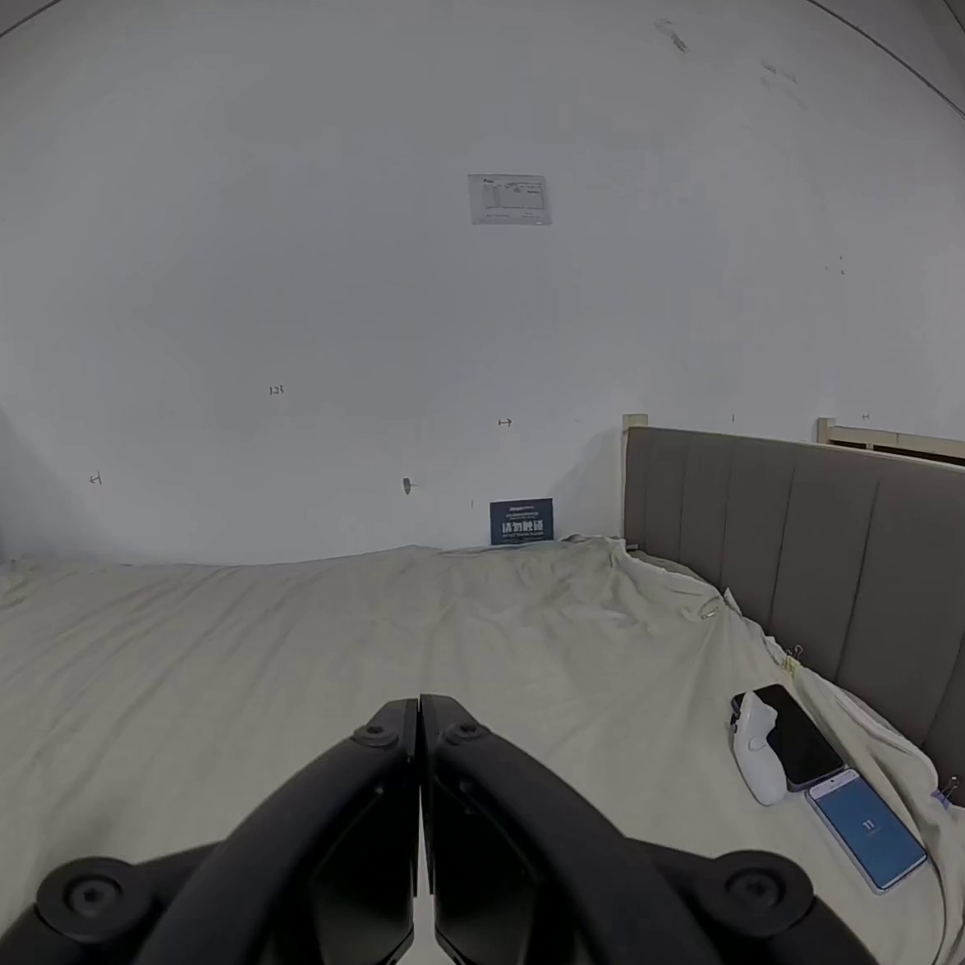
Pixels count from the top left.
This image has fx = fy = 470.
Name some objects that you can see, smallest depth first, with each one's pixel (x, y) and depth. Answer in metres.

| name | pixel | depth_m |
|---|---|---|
| white plastic device | [761, 769] | 0.330 |
| dark blue box | [521, 521] | 1.265 |

